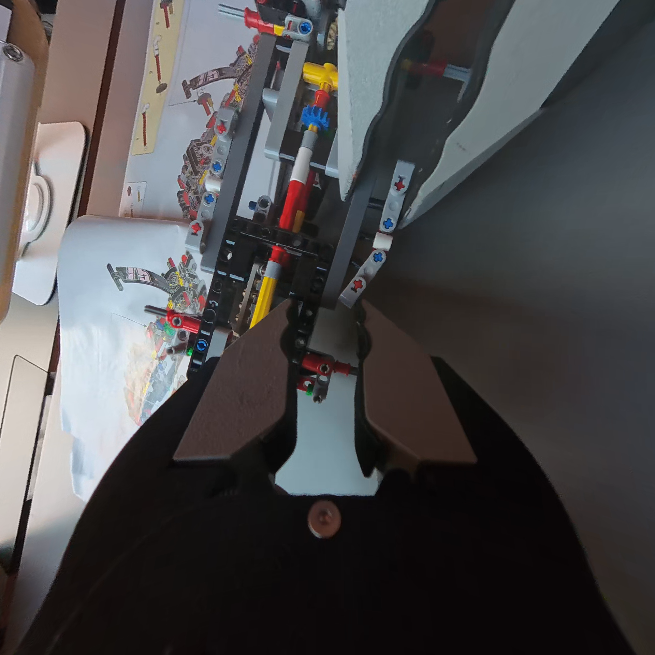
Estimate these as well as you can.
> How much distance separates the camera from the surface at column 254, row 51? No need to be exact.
22 cm from the camera.
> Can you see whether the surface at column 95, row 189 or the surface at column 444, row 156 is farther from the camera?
The surface at column 95, row 189 lies farther out.
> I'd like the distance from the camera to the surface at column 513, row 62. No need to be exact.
Around 8 cm.
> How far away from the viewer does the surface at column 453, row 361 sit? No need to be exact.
It's roughly 15 cm from the lens.
